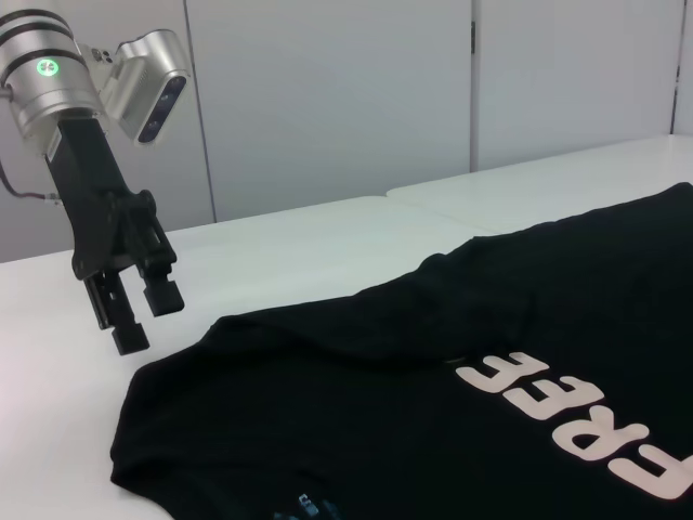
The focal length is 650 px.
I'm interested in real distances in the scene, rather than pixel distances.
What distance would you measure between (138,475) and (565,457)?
0.702 ft

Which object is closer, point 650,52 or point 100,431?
point 100,431

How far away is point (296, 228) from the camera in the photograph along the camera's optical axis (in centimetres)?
77.0

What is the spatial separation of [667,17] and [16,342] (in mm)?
1051

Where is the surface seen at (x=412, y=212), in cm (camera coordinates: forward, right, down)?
(80.3, 7.3, -6.1)

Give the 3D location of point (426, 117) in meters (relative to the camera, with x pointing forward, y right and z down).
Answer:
(0.991, 0.110, -0.218)

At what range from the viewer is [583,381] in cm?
39.5

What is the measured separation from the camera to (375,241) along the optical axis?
70.5 centimetres

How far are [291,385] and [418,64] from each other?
26.36 inches

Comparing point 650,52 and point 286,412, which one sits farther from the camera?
point 650,52

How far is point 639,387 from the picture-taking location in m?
0.385

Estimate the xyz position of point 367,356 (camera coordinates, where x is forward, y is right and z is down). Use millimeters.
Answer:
(436, 10, 63)

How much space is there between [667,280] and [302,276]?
310 millimetres

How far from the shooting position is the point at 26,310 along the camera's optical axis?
56.7 centimetres

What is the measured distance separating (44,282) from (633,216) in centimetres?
60.2

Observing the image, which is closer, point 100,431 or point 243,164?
point 100,431

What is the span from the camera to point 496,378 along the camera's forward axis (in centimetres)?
40.5

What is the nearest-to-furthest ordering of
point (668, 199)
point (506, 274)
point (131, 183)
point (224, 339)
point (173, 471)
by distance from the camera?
point (173, 471) → point (224, 339) → point (506, 274) → point (668, 199) → point (131, 183)

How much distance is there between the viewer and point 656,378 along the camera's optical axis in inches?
15.49

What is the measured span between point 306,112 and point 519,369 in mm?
617

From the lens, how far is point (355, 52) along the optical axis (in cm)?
92.3

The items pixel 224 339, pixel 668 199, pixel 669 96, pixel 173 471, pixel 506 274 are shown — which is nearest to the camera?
pixel 173 471

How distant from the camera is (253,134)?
0.930m
